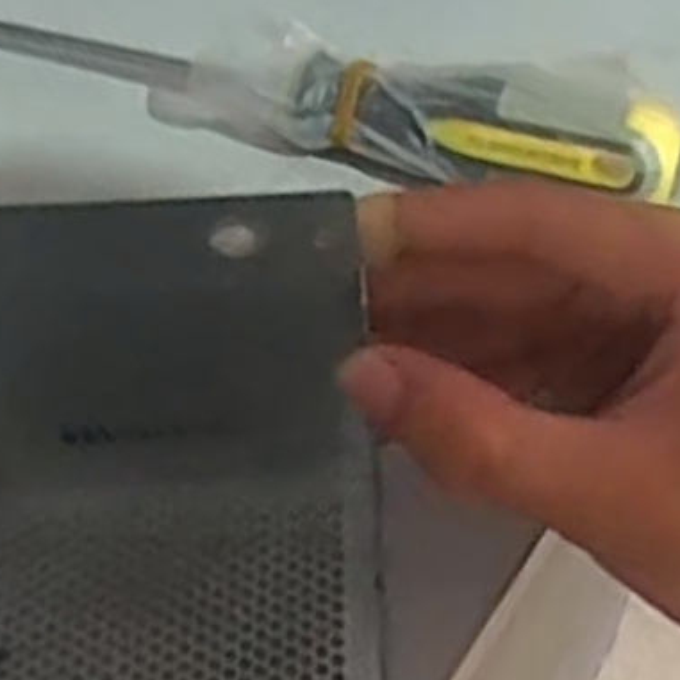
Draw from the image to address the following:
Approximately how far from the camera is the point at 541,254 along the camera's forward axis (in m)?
0.252

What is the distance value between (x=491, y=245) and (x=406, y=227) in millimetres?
18

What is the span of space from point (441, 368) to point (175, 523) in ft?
0.318

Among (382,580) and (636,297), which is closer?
(636,297)

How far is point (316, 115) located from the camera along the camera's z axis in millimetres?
353

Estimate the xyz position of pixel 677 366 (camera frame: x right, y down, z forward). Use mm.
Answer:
(66, 5, 250)

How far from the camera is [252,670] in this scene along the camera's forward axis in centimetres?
29.9

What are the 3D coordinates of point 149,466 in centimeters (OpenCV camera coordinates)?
(-4.7, 3.1, 32.2)

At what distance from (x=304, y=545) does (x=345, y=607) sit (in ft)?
0.059

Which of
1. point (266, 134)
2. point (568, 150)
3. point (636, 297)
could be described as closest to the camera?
point (636, 297)

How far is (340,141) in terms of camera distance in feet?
1.173

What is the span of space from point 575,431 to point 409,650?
7.6cm

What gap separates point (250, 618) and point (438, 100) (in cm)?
14.1

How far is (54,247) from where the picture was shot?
0.246m

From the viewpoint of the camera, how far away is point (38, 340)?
273mm

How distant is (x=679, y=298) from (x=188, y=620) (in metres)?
0.136

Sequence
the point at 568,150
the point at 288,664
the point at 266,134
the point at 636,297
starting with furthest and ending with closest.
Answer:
the point at 266,134 → the point at 568,150 → the point at 288,664 → the point at 636,297

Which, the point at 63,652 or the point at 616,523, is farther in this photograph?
the point at 63,652

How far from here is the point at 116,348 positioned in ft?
0.903

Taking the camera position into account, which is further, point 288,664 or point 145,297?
point 288,664

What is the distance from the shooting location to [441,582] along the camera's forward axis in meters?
0.303

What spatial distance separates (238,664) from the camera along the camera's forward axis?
0.300 m

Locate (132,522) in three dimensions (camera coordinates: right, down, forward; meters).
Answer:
(-0.050, 0.043, 0.317)
